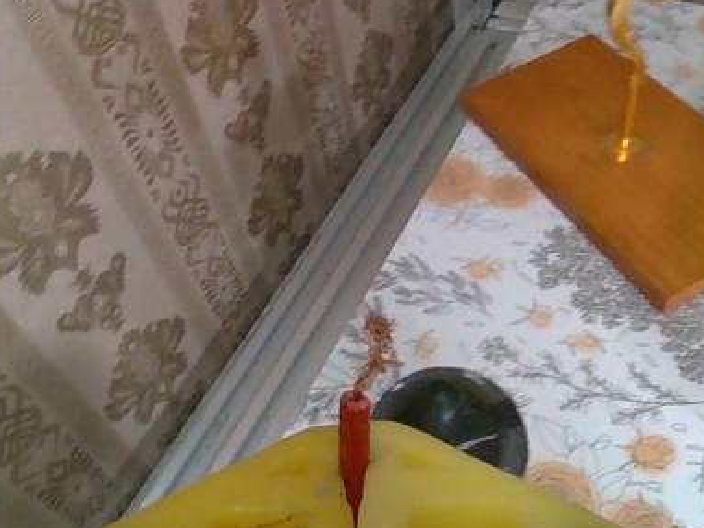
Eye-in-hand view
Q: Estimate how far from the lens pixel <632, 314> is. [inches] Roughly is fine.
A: The camera is 16 in from pixel <632, 314>.
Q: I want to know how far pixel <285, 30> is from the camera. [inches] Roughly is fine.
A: Its depth is about 17 in.
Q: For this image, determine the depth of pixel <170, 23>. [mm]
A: That's 336 mm.
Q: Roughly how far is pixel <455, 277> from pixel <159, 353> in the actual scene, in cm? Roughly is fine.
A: approx 18 cm
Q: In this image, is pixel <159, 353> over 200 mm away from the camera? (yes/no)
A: yes
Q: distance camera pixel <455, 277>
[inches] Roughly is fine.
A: Around 18 in.
